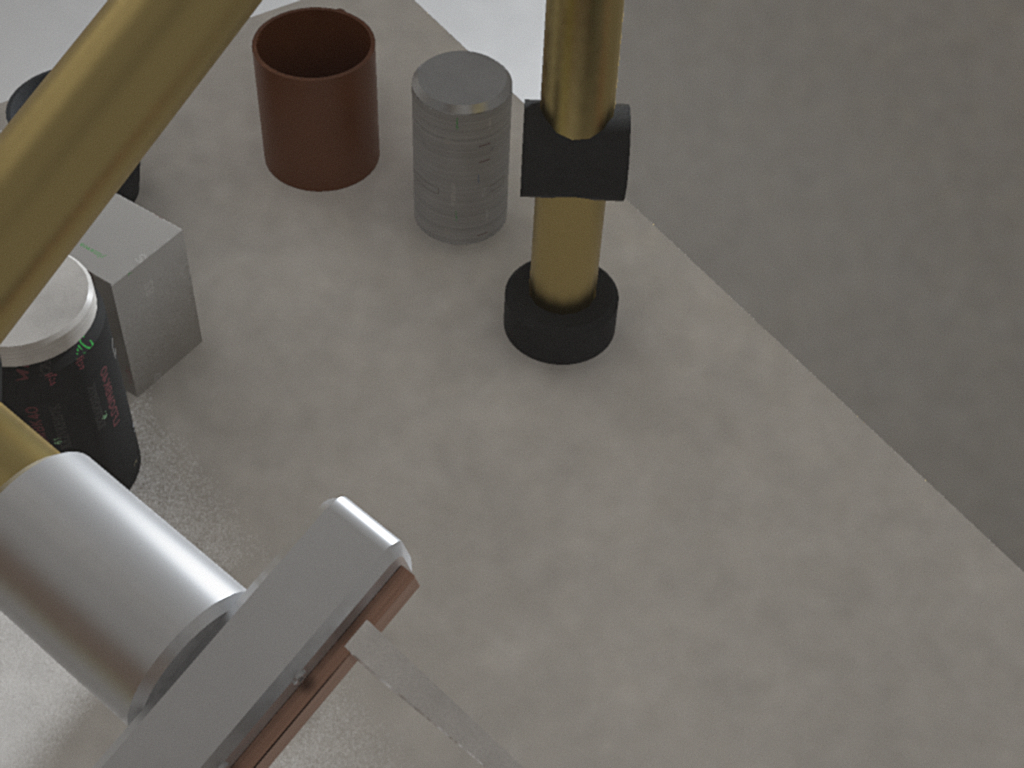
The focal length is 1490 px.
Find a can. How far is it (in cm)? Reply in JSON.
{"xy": [461, 146], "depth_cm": 96.9}
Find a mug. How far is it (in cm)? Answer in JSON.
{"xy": [317, 113], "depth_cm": 101.9}
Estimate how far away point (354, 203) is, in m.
1.065
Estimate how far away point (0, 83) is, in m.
2.489
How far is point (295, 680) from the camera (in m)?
0.436
